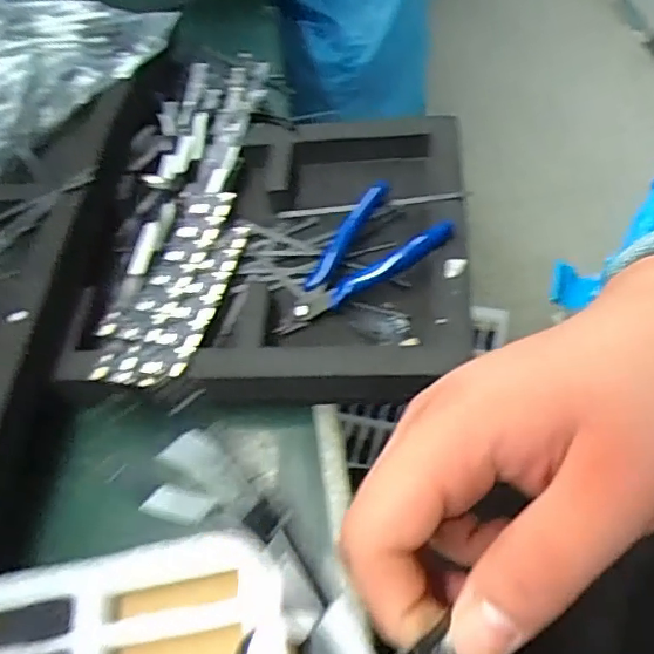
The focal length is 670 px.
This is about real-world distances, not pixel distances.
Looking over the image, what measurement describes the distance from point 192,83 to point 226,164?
82 millimetres

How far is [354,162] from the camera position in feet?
1.614

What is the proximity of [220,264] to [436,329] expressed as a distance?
0.148 meters

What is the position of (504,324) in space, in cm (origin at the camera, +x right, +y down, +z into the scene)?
(30.3, -0.5, 113.7)

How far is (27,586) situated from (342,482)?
16.2 centimetres

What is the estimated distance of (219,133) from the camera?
0.489 meters

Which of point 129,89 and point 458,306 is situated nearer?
point 458,306

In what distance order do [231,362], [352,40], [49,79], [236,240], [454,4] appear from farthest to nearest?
1. [454,4]
2. [352,40]
3. [49,79]
4. [236,240]
5. [231,362]

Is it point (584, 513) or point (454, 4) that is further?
point (454, 4)

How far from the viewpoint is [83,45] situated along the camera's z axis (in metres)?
0.538

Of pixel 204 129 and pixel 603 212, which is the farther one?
pixel 603 212

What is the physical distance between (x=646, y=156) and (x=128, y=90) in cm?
145.3

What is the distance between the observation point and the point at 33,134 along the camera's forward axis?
485 millimetres

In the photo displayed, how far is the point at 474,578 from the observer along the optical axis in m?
0.174

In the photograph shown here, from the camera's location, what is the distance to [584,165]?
1562 mm

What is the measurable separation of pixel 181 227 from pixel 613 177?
1.329 m

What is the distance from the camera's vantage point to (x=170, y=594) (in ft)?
1.082

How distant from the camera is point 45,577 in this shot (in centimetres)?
31.5

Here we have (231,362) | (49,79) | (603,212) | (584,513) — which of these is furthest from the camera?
(603,212)

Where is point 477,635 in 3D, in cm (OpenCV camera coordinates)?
(3.8, 7.8, 16.9)

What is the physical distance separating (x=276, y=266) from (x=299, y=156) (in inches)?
3.83

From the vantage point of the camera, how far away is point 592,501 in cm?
17.0

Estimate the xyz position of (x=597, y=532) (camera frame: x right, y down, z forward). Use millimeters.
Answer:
(68, 52, 168)
